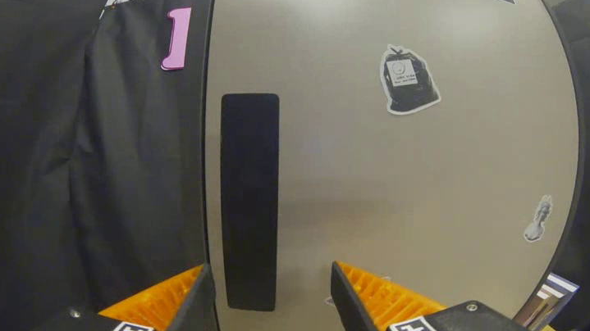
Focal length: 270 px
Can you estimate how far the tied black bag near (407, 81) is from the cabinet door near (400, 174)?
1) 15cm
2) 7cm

2

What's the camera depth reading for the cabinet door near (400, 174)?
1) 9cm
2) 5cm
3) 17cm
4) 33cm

3

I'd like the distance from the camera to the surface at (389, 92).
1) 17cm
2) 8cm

1

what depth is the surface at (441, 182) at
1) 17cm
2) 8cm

1

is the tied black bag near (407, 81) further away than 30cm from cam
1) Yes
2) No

2

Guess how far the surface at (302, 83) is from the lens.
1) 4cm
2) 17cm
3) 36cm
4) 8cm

2

